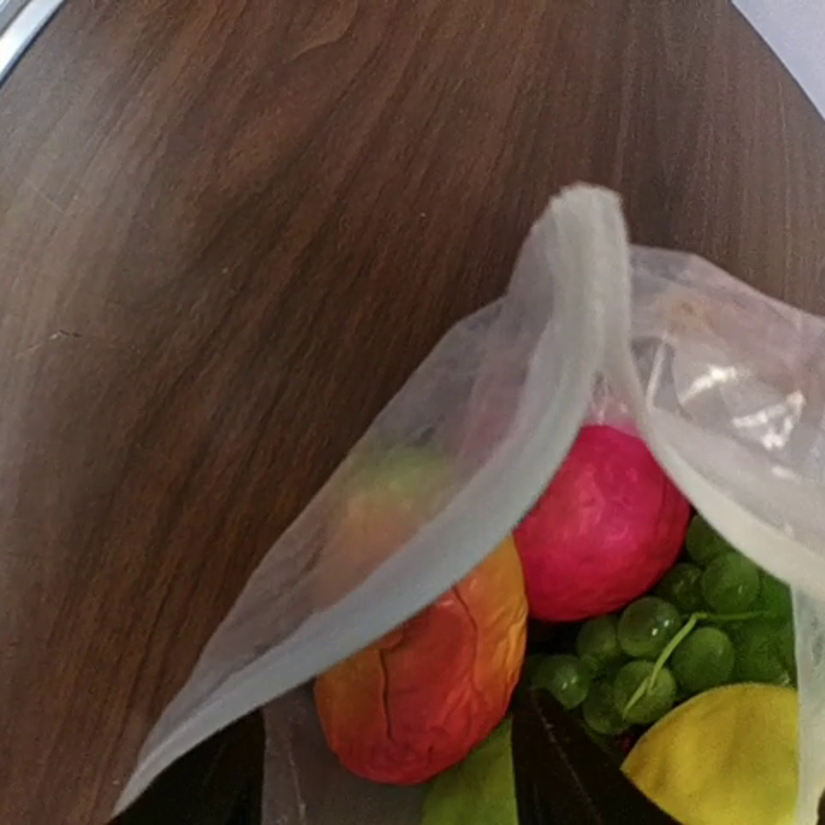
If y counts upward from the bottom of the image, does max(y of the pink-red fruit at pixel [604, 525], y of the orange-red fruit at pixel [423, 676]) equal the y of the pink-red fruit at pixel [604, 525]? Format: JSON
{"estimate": "yes"}
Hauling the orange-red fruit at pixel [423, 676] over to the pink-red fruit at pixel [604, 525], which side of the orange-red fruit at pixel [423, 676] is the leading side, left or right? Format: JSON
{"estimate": "right"}
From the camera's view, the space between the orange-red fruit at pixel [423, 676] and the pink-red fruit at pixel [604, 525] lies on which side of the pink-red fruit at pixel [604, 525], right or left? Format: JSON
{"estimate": "left"}
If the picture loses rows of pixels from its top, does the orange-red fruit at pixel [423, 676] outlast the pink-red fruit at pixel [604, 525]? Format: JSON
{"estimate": "yes"}
